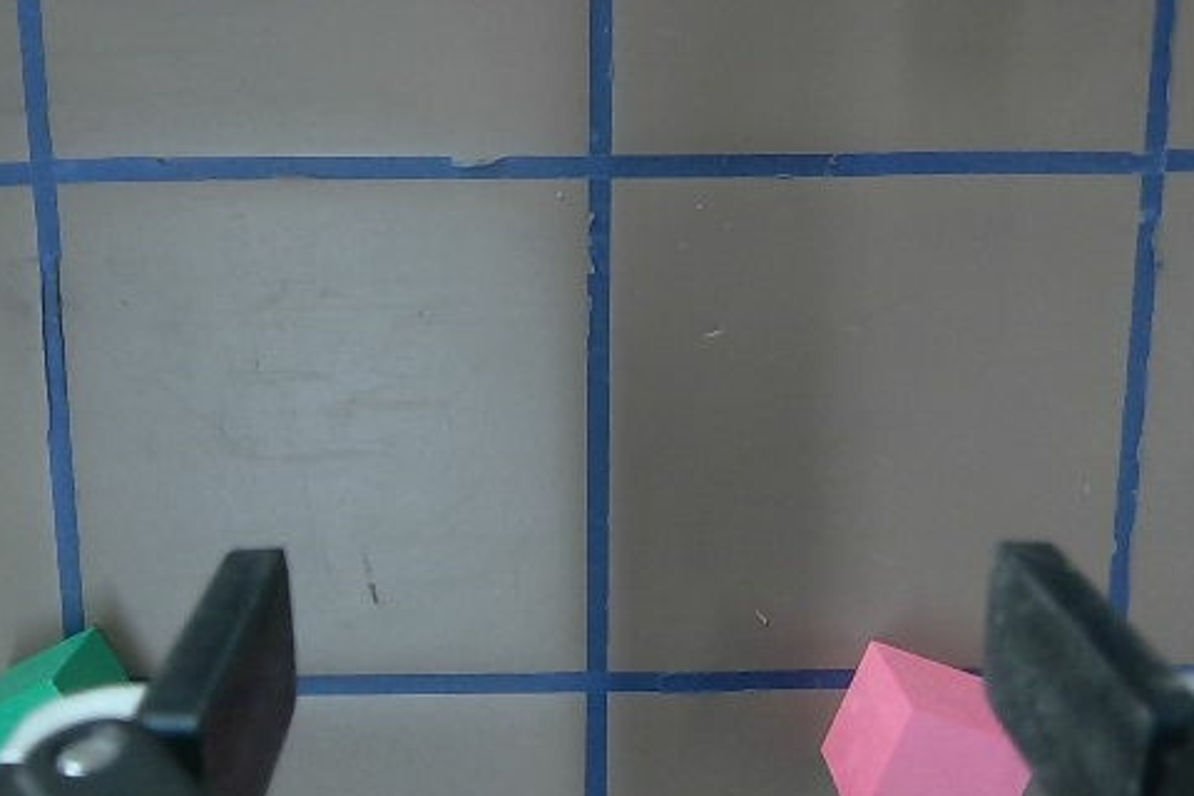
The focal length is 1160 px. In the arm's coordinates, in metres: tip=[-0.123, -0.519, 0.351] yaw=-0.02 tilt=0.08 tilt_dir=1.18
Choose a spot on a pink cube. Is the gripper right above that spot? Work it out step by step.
Pink cube: pixel (929, 774)
Where the gripper would land: (579, 267)
Error right in the picture: about 0.138 m
Error up in the picture: about -0.202 m
Picture right, in the arm's axes = (cos(yaw), sin(yaw)) = (cos(-0.02), sin(-0.02)) = (1.000, -0.020)
Picture up, in the arm's axes = (-sin(yaw), cos(yaw)) = (0.020, 1.000)
Move = error right * picture right + error up * picture up = 0.138 * (1.000, -0.020) + (-0.202) * (0.020, 1.000) = (0.134, -0.205) m
Target = tip + move = (-0.123, -0.519) + (0.134, -0.205) = (0.011, -0.724) m
Length of the move = sqrt(0.134^2 + (-0.205)^2) = 0.245 m
Lined up (within 0.02 m)? 0.245 >= 0.02, so no
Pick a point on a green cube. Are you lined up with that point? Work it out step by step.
Green cube: pixel (83, 662)
Where the gripper would land: (579, 267)
Error right in the picture: about -0.219 m
Error up in the picture: about -0.168 m
Picture right, in the arm's axes = (cos(yaw), sin(yaw)) = (cos(-0.02), sin(-0.02)) = (1.000, -0.020)
Picture up, in the arm's axes = (-sin(yaw), cos(yaw)) = (0.020, 1.000)
Move = error right * picture right + error up * picture up = -0.219 * (1.000, -0.020) + (-0.168) * (0.020, 1.000) = (-0.222, -0.164) m
Target = tip + move = (-0.123, -0.519) + (-0.222, -0.164) = (-0.345, -0.683) m
Length of the move = sqrt((-0.222)^2 + (-0.164)^2) = 0.276 m
Lined up (within 0.02 m)? 0.276 >= 0.02, so no
